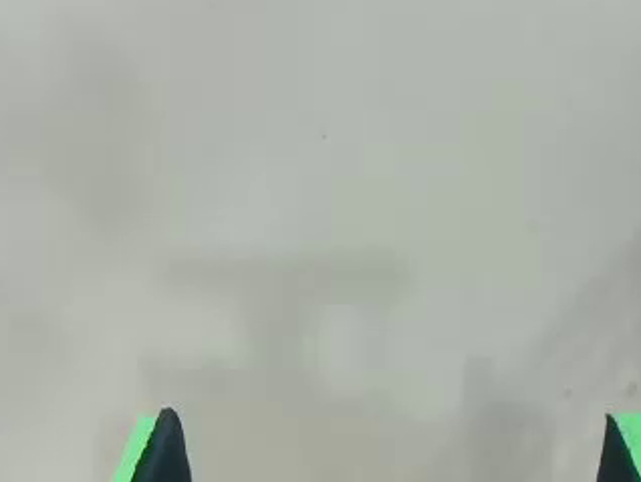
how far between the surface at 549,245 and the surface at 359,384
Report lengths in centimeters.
about 8.4 cm
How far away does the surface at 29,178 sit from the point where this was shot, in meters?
about 0.244 m
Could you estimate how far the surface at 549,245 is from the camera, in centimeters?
about 25.5 cm
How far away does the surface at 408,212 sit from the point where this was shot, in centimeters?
about 25.3 cm
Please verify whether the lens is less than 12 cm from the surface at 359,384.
no
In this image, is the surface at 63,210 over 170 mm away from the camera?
yes
